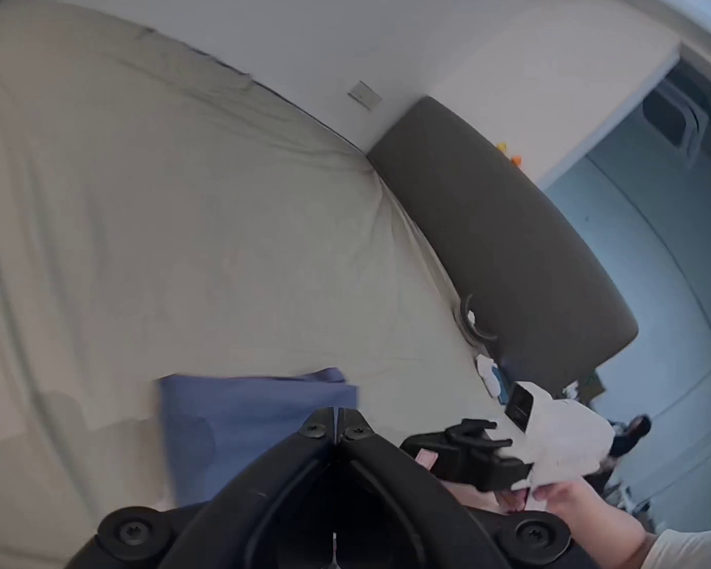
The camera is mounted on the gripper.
Of pixel 399,395 and pixel 358,158, the shallower in depth is pixel 399,395.
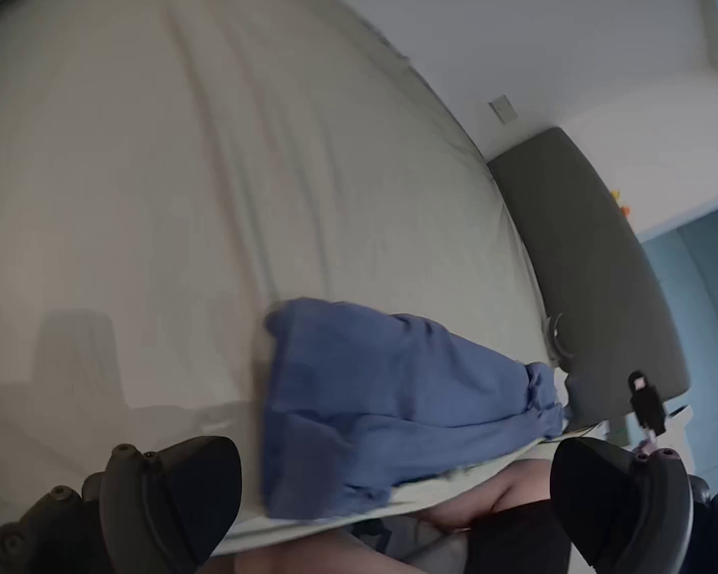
Of pixel 288,90 and pixel 339,103, the shallower in depth is pixel 288,90.
